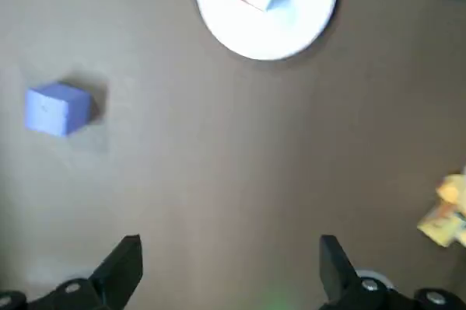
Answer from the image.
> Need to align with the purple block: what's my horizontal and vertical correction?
That's 0.269 metres to the left and 0.054 metres up.
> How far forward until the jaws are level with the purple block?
Something like 0.280 metres.
